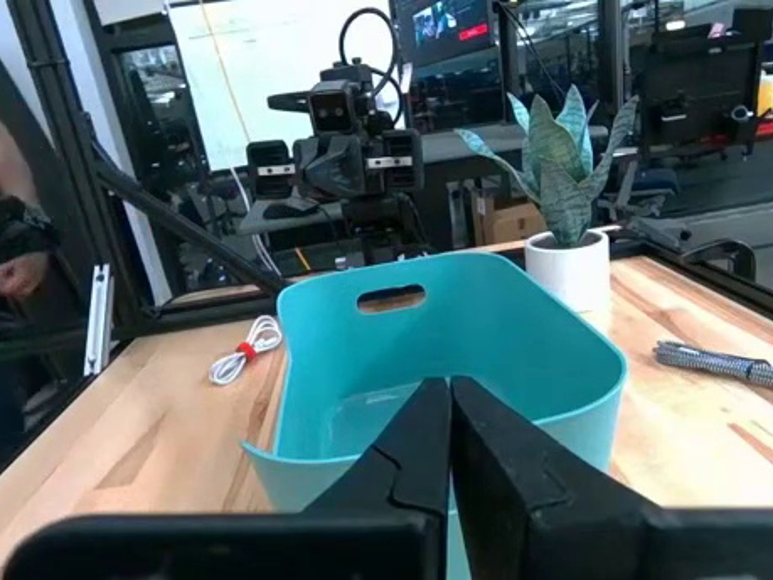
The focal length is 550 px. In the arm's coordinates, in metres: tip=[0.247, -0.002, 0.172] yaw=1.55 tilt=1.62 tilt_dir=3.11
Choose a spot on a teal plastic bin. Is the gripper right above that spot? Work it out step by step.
Teal plastic bin: pixel (489, 329)
Going straight down, the gripper lands: below the picture
Error right in the picture ≈ 0.046 m
Error up in the picture ≈ 0.314 m
Picture right, in the arm's axes = (cos(yaw), sin(yaw)) = (cos(1.55), sin(1.55)) = (0.021, 1.000)
Picture up, in the arm's axes = (-sin(yaw), cos(yaw)) = (-1.000, 0.021)
Move = error right × picture right + error up × picture up = 0.046 × (0.021, 1.000) + 0.314 × (-1.000, 0.021) = (-0.313, 0.053) m
New position = tip + move = (0.247, -0.002) + (-0.313, 0.053) = (-0.066, 0.051) m
Distance to move = √((-0.313)² + 0.053²) = 0.317 m
Lined up (within 0.02 m)? 0.317 ≥ 0.02, so no
